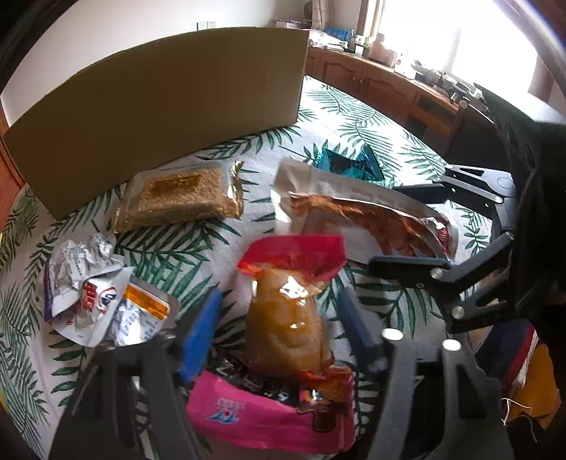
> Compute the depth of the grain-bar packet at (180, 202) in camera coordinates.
14.0 centimetres
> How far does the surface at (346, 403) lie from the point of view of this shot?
7.0 centimetres
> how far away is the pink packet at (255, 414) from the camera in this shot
6.9 centimetres
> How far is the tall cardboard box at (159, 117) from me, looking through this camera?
14.7 centimetres
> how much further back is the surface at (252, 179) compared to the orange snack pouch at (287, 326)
9.9 centimetres
